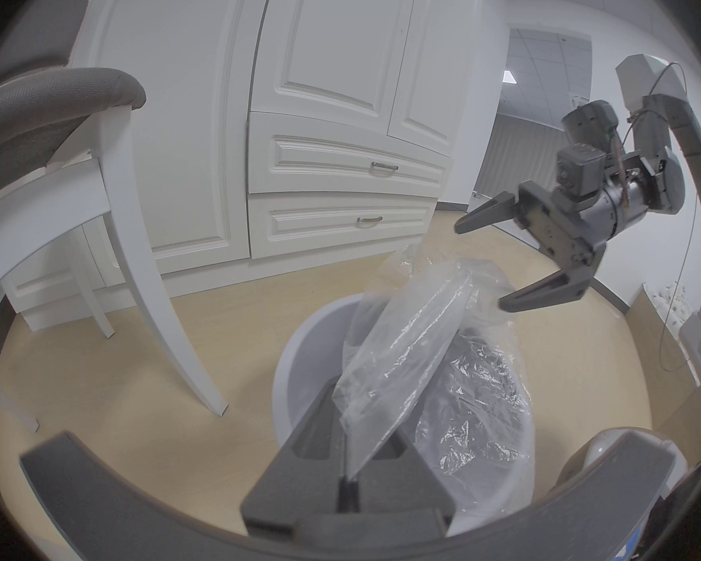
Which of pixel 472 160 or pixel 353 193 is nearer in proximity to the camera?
pixel 353 193

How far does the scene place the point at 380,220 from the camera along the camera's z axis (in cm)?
71.2

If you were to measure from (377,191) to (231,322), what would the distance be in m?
0.568

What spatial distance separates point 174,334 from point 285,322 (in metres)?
0.318

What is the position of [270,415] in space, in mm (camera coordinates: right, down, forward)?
(-136, 233, 301)

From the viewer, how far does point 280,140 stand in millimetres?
387

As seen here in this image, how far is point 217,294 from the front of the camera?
50.5 cm

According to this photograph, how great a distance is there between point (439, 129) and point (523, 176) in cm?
601.6

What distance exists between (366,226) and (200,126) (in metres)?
0.566

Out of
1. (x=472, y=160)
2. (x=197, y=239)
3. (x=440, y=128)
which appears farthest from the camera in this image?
(x=472, y=160)

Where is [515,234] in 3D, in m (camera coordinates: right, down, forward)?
(1.826, -0.494, 1.868)

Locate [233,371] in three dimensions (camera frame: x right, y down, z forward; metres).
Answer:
(-0.229, 0.180, 0.351)

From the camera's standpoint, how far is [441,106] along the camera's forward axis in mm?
566

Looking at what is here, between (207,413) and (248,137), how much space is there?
54.1cm

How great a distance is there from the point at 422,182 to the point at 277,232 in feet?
1.861

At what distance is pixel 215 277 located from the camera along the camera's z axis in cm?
50.2

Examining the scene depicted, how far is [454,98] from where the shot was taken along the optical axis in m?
0.568

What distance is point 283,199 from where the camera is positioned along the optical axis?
0.484 meters

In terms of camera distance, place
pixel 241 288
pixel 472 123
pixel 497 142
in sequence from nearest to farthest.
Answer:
pixel 241 288 < pixel 472 123 < pixel 497 142

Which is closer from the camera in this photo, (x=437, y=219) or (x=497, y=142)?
(x=437, y=219)

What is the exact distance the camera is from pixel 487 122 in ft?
5.167

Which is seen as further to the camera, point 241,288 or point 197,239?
point 241,288

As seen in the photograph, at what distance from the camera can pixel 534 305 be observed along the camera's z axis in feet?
0.385
